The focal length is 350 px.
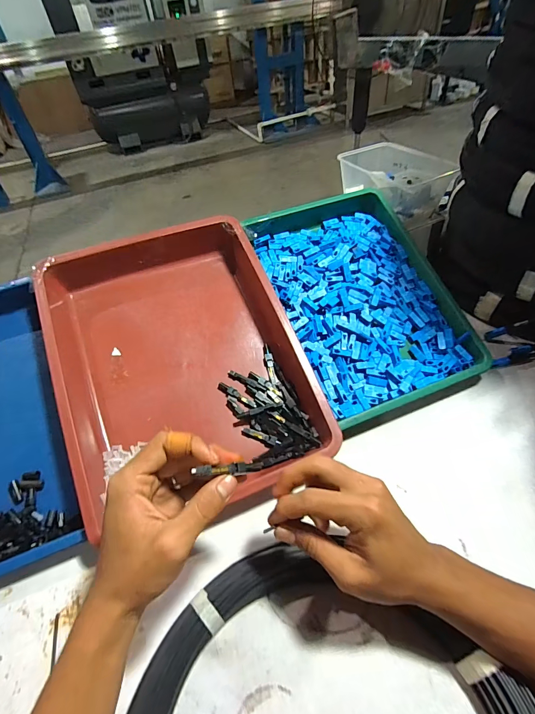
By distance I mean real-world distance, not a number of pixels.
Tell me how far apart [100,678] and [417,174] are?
0.75 meters

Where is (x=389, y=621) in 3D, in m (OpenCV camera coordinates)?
(0.102, 0.221, 0.283)

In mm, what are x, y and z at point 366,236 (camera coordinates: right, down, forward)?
(147, -177, 527)

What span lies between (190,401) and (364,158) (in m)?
0.55

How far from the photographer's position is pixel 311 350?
0.44 m

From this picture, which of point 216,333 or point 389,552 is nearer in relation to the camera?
point 389,552

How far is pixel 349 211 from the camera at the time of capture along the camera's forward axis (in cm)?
55.7

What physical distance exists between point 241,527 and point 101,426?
19.6cm

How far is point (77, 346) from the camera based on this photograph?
430mm

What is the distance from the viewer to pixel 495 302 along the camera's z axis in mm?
498

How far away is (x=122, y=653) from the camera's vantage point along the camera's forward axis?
0.22 meters

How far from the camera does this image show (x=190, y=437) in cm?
25.3

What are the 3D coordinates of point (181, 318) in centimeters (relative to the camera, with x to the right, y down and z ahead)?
(-11.4, -5.1, 46.4)

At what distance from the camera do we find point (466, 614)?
9.11 inches

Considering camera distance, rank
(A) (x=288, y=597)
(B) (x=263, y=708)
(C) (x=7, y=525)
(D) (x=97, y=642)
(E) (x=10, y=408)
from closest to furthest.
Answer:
(D) (x=97, y=642)
(B) (x=263, y=708)
(A) (x=288, y=597)
(C) (x=7, y=525)
(E) (x=10, y=408)

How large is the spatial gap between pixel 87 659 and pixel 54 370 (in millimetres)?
266

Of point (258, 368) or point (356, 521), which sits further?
point (258, 368)

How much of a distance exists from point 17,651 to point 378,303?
1.766ft

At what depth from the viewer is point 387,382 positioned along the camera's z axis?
44.1 centimetres

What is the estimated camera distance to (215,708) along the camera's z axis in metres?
0.26

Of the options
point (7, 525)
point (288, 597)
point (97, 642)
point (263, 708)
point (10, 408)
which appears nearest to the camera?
point (97, 642)

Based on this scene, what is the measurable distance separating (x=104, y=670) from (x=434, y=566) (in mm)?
229

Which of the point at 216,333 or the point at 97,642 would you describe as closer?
the point at 97,642
